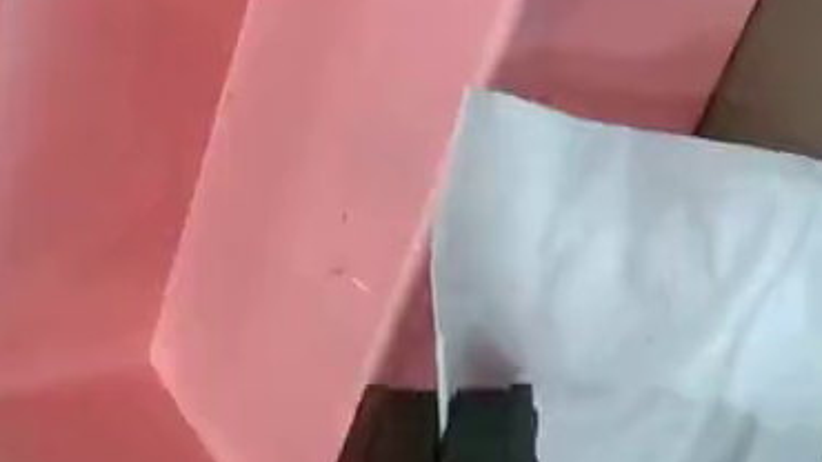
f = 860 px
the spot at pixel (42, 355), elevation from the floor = 5.7 cm
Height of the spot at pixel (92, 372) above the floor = 3.3 cm
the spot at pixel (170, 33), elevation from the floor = 3.5 cm
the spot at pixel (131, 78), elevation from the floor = 4.7 cm
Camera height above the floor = 21.7 cm
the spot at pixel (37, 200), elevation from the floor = 7.4 cm
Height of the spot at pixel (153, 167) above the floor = 2.7 cm
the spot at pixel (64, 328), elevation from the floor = 4.9 cm
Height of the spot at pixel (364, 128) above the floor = 0.0 cm
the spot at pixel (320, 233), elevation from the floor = 0.0 cm
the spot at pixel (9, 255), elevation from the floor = 8.0 cm
